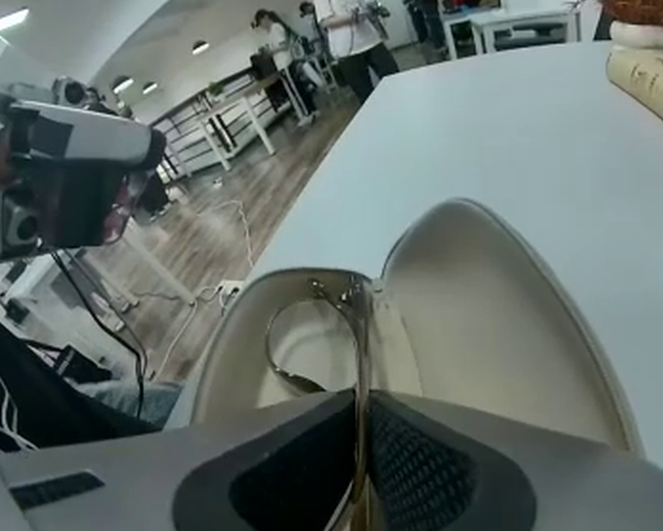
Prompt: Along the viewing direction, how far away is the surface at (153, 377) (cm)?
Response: 147.0 cm

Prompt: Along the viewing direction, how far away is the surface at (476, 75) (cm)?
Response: 44.4 cm

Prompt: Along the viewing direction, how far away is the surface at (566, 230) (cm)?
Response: 15.1 cm

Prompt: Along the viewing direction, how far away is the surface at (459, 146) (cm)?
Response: 28.0 cm

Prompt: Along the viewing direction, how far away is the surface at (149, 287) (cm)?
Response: 220.1 cm

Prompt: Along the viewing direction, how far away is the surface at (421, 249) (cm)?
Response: 13.8 cm

